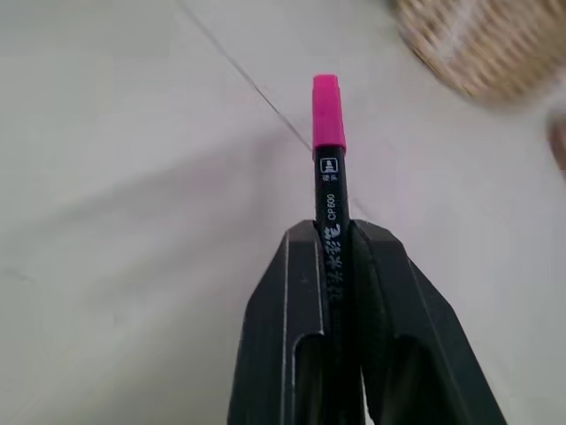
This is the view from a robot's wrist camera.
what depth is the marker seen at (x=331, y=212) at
9.3cm

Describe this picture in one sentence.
A dark gripper holds a black pen with a bright pink end and white lettering above a pale surface, with a blurry tan woven-looking object in the top right corner.

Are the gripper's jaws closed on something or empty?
Closed on something

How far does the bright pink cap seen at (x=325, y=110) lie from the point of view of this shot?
11.5cm

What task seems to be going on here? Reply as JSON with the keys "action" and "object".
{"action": "holding", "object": "black pen with a pink end"}

